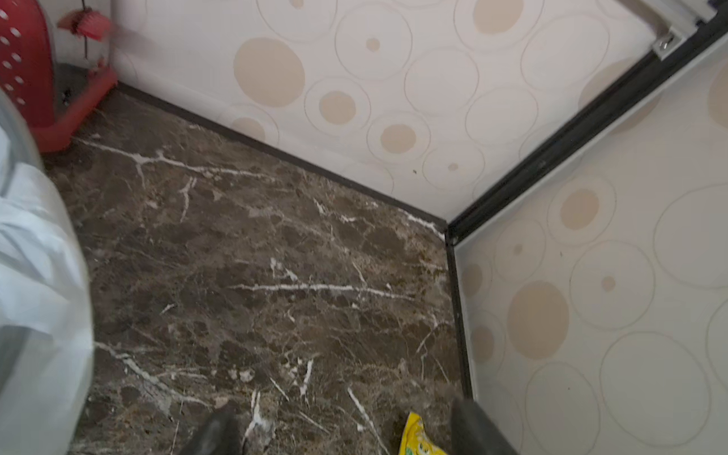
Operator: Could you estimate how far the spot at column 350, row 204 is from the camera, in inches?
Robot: 24.6 in
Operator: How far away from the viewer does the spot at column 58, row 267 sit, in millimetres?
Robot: 126 mm
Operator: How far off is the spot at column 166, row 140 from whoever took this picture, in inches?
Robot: 20.1 in
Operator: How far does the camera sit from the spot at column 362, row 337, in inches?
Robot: 20.2 in
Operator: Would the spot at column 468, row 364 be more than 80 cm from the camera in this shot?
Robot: no
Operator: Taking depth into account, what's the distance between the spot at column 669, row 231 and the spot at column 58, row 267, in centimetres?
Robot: 54.3 cm
